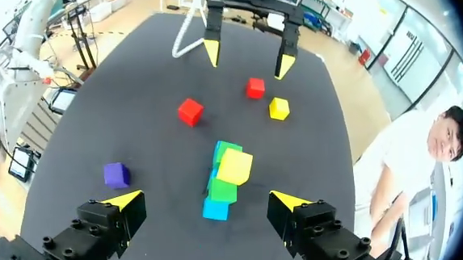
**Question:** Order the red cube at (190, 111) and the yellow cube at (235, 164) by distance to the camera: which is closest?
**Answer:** yellow cube

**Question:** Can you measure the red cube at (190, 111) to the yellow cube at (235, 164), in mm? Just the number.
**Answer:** 134

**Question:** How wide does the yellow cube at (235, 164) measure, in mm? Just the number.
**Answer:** 33

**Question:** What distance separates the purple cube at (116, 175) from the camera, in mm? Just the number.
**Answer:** 205

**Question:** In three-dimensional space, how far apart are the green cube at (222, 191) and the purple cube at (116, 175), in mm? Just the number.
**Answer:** 145

